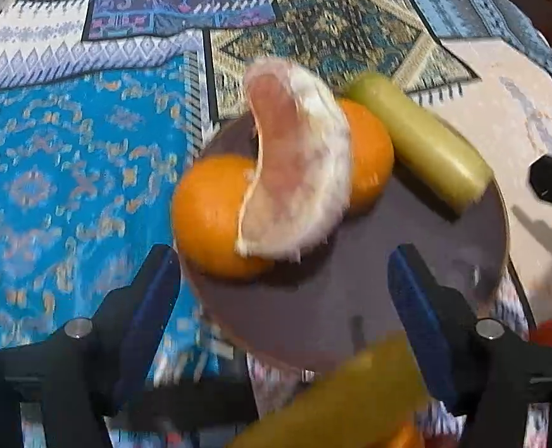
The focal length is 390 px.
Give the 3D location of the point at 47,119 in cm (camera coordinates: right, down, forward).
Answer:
(-18.4, -7.5, 26.3)

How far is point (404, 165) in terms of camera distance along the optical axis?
243 mm

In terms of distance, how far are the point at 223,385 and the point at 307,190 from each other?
10.5 cm

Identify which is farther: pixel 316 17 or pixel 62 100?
pixel 316 17

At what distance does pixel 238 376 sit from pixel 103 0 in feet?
1.21

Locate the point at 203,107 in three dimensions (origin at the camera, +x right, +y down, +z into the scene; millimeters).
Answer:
(-54, -85, 276)

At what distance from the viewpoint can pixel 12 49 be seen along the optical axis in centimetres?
29.1

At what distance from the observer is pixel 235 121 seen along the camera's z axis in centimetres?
24.2

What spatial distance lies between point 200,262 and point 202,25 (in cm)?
25.9

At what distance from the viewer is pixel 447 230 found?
220 millimetres

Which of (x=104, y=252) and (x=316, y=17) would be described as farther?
(x=316, y=17)

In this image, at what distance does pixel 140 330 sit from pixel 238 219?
0.09 metres

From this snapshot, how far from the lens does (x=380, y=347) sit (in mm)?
151

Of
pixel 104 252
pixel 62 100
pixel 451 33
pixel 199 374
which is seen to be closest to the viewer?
pixel 199 374

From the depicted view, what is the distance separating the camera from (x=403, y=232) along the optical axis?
22.3 cm

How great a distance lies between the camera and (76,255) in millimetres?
210

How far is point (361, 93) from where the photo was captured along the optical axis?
225 mm
